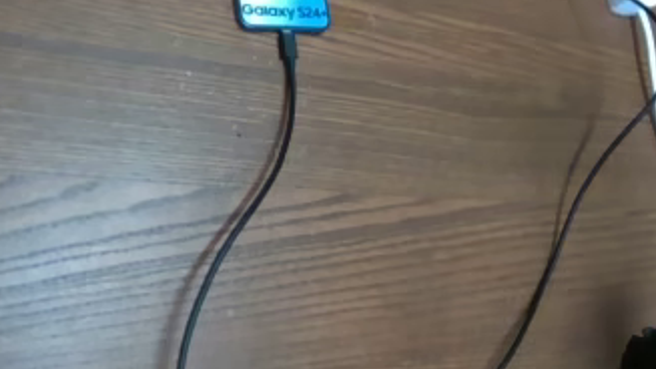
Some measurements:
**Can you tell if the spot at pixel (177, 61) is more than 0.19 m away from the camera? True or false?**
true

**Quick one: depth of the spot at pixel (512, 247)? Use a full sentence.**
The spot at pixel (512, 247) is at a depth of 0.545 m.

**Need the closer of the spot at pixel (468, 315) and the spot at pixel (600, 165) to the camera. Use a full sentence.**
Of the spot at pixel (468, 315) and the spot at pixel (600, 165), the lower depth value goes to the spot at pixel (468, 315).

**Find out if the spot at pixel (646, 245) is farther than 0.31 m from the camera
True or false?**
true

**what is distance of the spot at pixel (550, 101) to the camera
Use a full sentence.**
Measured from the camera, the spot at pixel (550, 101) is 0.609 m away.

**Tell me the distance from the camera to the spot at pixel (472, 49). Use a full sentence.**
Looking through the camera, the spot at pixel (472, 49) is about 0.577 m away.

